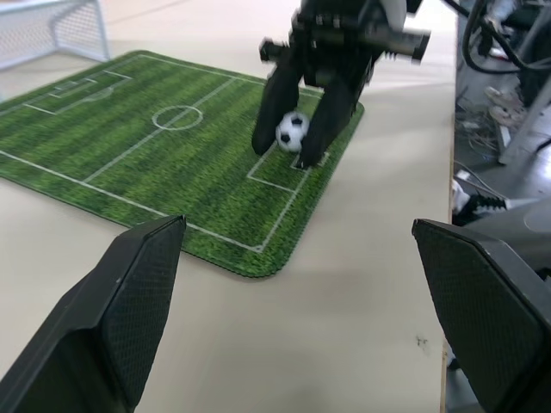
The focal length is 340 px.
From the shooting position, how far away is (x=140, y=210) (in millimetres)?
165

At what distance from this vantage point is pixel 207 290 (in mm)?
136

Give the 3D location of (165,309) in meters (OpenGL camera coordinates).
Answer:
(-0.028, -0.026, -0.087)

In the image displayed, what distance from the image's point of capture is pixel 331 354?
0.120 metres

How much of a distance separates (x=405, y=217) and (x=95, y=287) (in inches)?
6.11

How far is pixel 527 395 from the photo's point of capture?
60 mm

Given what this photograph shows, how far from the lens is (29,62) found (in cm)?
30.7

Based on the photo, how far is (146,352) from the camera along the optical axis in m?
0.074

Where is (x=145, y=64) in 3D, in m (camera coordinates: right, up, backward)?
(-0.118, 0.133, -0.313)

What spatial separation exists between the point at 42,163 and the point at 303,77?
0.164m

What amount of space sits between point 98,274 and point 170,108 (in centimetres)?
20.5

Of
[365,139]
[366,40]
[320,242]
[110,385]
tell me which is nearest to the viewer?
[110,385]

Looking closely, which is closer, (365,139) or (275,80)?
(275,80)

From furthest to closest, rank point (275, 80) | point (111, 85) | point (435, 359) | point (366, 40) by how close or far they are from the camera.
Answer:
1. point (111, 85)
2. point (275, 80)
3. point (366, 40)
4. point (435, 359)

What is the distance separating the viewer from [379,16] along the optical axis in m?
0.186

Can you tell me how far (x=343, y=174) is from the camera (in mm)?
204

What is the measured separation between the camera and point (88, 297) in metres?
0.061

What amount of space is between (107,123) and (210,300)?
0.158m

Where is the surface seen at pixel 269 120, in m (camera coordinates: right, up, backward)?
(-0.002, 0.051, -0.198)

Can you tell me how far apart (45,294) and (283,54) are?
0.182 meters

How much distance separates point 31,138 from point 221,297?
167 mm

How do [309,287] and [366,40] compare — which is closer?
[309,287]

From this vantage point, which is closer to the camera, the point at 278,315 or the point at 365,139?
the point at 278,315
